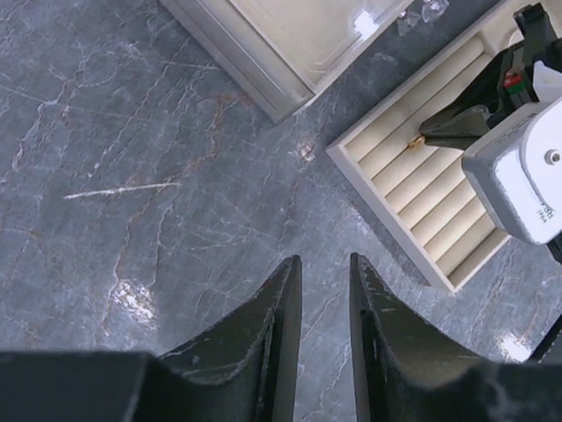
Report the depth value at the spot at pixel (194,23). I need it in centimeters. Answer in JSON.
{"result_cm": 28.7}
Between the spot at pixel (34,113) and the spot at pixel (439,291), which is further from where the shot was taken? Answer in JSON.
{"result": "spot at pixel (439,291)"}
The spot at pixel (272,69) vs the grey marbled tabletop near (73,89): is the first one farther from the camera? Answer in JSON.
{"result": false}
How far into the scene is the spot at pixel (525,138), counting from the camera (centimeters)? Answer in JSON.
{"result_cm": 16.0}
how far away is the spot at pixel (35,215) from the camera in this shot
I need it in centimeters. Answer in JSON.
{"result_cm": 30.6}
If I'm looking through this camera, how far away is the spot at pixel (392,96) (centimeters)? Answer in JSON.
{"result_cm": 33.2}
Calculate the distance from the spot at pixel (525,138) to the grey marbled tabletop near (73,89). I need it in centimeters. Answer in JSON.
{"result_cm": 26.2}
